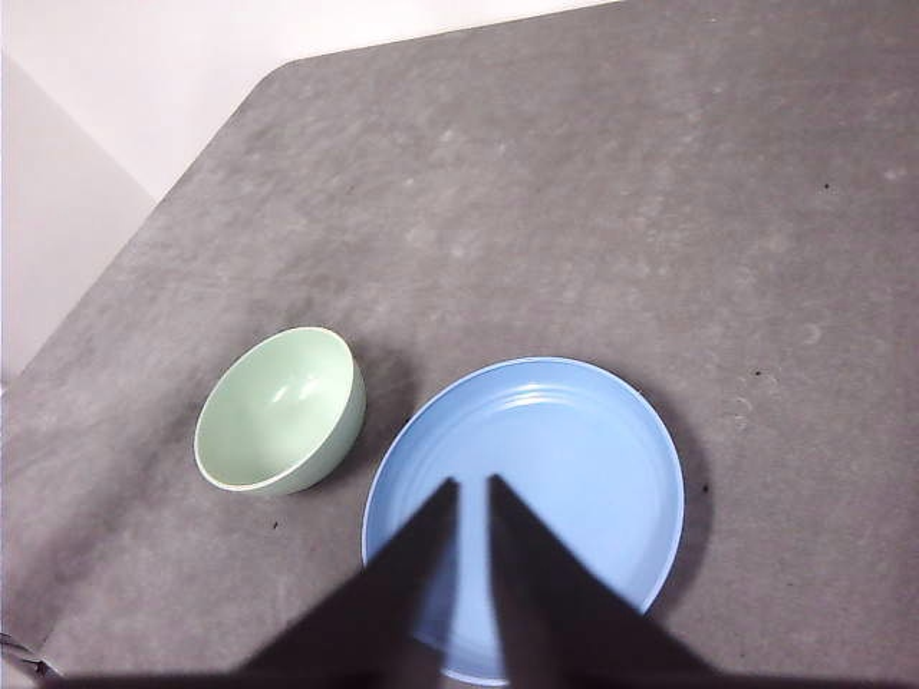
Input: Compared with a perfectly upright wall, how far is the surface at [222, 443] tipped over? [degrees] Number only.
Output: 20
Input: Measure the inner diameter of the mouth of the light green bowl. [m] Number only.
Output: 0.132
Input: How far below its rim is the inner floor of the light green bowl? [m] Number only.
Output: 0.052
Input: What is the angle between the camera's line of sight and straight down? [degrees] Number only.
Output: 44
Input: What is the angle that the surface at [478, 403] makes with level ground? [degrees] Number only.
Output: 43
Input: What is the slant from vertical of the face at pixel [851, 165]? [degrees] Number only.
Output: 90
